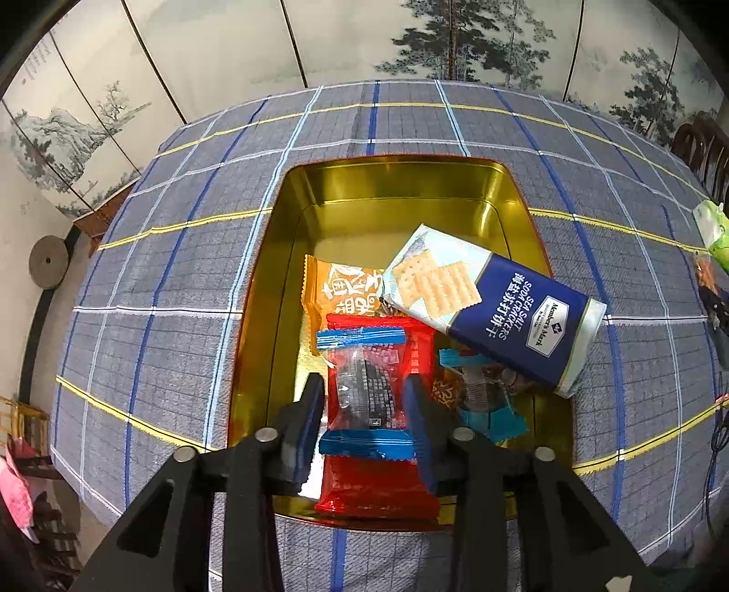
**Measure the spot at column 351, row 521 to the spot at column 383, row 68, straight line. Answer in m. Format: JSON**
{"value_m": 1.040}

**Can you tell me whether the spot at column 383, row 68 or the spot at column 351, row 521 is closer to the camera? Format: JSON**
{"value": "spot at column 351, row 521"}

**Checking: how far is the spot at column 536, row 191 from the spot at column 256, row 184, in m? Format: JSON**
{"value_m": 0.297}

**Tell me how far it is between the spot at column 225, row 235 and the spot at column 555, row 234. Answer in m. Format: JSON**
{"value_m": 0.311}

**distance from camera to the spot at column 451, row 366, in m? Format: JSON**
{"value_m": 0.132}

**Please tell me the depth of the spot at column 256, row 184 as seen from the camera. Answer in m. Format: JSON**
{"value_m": 0.273}

